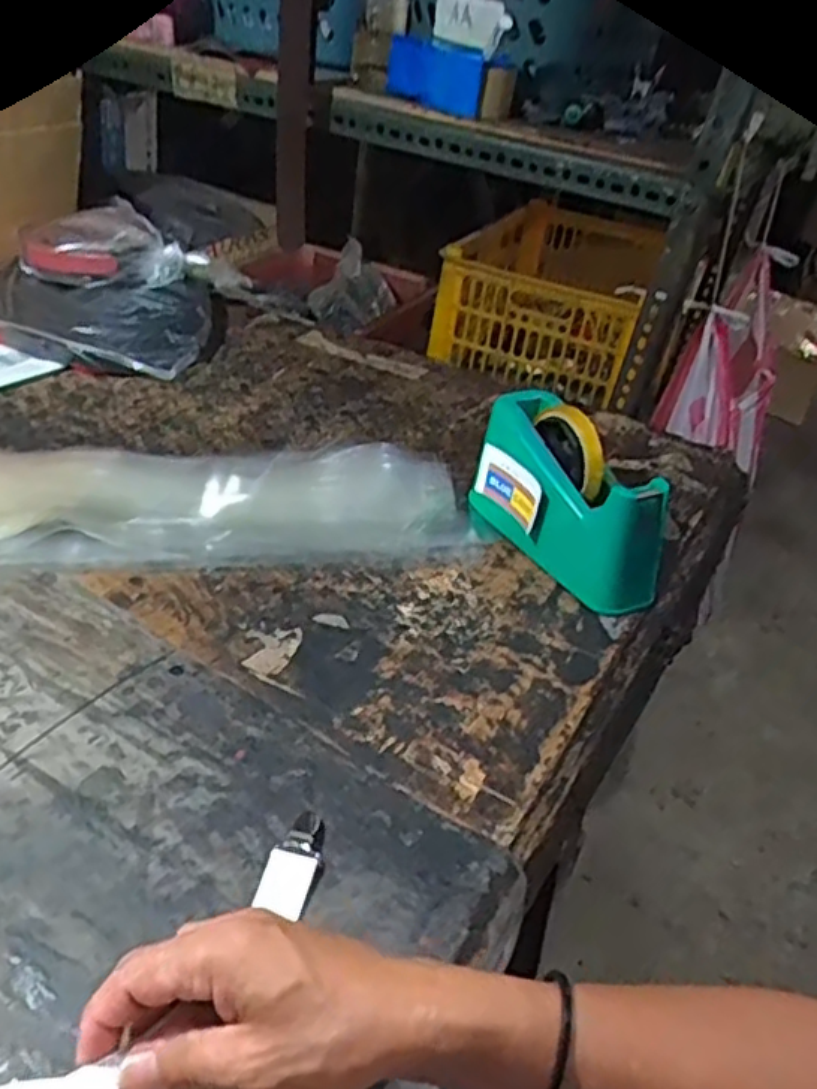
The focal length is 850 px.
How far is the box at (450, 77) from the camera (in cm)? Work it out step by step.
Opposite edges: (387, 64), (513, 96)
Physical size ≈ 13.9 cm
Size in pixels = sqrt((513 - 387)^2 + (96 - 64)^2) = 130 px
Depth = focal length * physical size / size in pixels = 850 * 13.9 / 130 = 90.9 cm
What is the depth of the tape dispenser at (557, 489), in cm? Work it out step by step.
Opposite edges: (485, 429), (659, 571)
Physical size ≈ 18.9 cm
Size in pixels = sqrt((659 - 485)^2 + (571 - 429)^2) = 225 px
Depth = focal length * physical size / size in pixels = 850 * 18.9 / 225 = 71.4 cm
